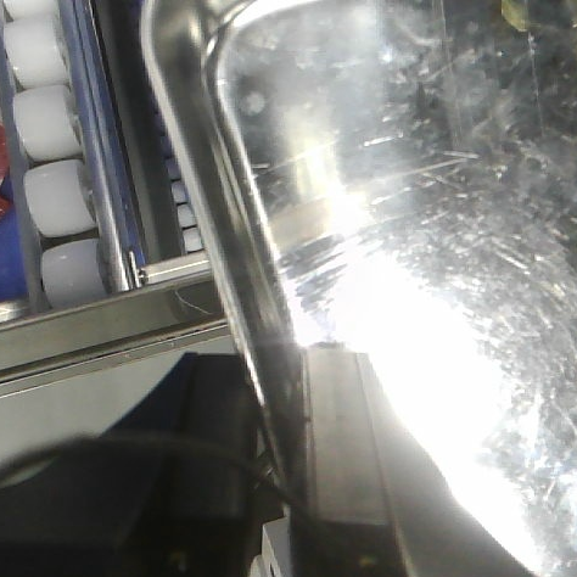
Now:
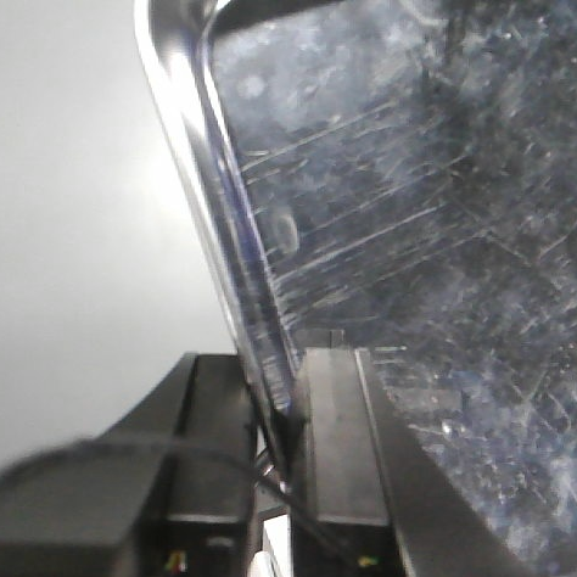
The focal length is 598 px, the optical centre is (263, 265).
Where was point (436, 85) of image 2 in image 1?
[431, 101]
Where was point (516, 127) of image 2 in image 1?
[511, 140]
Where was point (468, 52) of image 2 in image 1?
[461, 70]
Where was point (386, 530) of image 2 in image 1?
on the gripper
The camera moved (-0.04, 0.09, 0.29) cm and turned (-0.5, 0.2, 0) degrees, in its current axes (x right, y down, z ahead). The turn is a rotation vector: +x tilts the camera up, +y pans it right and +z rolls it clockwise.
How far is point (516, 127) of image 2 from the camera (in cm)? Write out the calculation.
Same point in image 1: (511, 140)
Lens distortion: small
With the camera's turn undone = (511, 140) rotated by (0.5, -0.2, 0) degrees = (509, 135)
Parallax in y = 135 − 127 = 8 px, too small to triangulate
Estimated depth ≈ 18.0 cm
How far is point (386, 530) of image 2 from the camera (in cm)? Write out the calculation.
Same point in image 1: it moves with the camera, so can't triangulate
Estimated depth ≈ 7.2 cm
